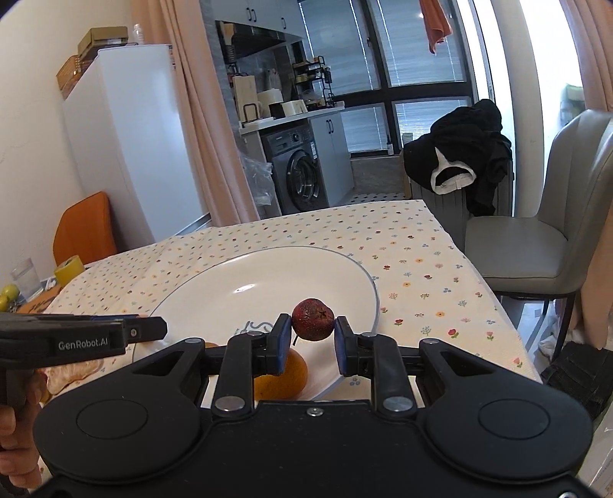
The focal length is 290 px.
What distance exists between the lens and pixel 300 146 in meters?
1.852

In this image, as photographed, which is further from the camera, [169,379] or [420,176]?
[420,176]

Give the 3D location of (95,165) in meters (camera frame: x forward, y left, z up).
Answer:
(0.918, 0.952, 0.380)

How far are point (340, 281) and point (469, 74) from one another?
2553 mm

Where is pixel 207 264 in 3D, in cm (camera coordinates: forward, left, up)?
(39.1, 15.6, -1.7)

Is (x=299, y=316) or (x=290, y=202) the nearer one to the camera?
(x=299, y=316)

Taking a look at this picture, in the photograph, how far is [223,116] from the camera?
116.1 cm

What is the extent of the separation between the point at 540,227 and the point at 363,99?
2.124 m

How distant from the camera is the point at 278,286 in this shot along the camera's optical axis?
0.277 m

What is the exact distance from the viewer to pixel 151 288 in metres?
0.367

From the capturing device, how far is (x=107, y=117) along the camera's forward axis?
2.489 feet

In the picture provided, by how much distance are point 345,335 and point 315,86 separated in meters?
2.885

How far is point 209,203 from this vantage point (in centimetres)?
121.5

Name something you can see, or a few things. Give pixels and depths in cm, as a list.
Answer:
- small fruit (312,320): 13.4 cm

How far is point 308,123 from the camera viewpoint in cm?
194.3

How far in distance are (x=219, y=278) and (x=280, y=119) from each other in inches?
63.11

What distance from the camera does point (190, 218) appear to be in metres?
1.147

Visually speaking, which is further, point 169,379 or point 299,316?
point 299,316
